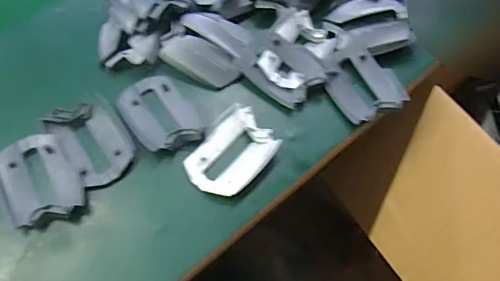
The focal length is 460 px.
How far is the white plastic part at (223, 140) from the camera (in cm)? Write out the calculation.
Opposite edges: (253, 109), (190, 181)
Real size ≈ 8.4 cm
Apparent size = sqrt((253 - 190)^2 + (181 - 109)^2) = 96 px
Depth = focal length * real size / apparent size = 460 * 8.4 / 96 = 40.2 cm
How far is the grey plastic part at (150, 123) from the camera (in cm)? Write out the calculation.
Opposite edges: (140, 80), (179, 147)
Real size ≈ 7.0 cm
Apparent size = sqrt((179 - 140)^2 + (147 - 80)^2) = 78 px
Depth = focal length * real size / apparent size = 460 * 7.0 / 78 = 41.3 cm
